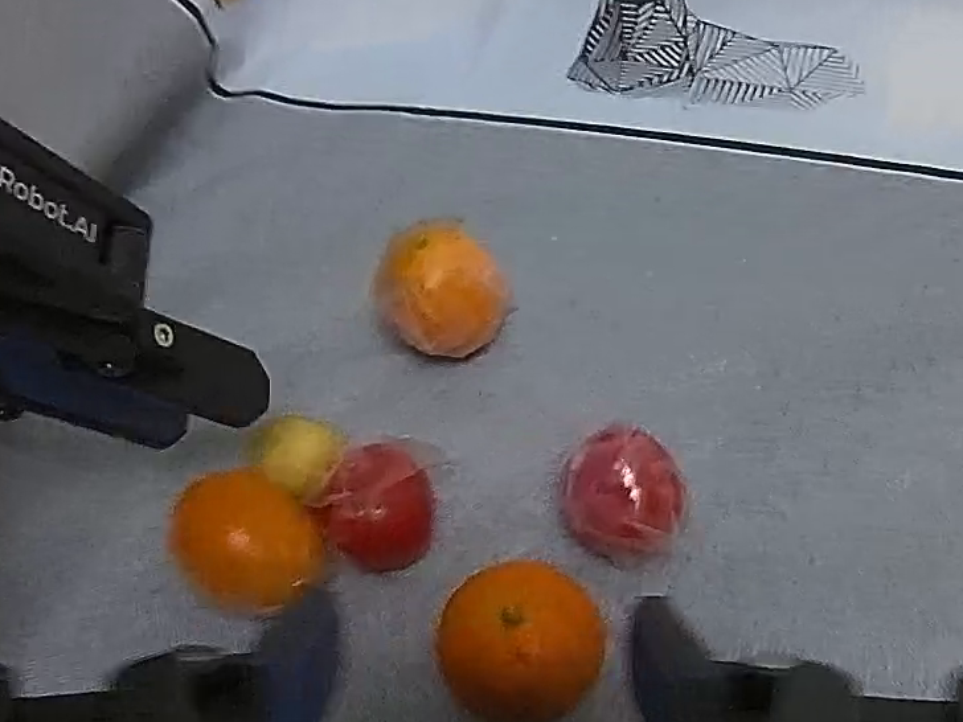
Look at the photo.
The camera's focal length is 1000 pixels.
Does the yellow fruit at [296, 456] appear somewhere other than right of the photo's centre? -> yes
If a box is put right beside the wrapped orange at [442, 287] on its right-hand side in the picture, is it horizontally closer to the yellow fruit at [296, 456] than the wrapped orange at [442, 287] is? -> no
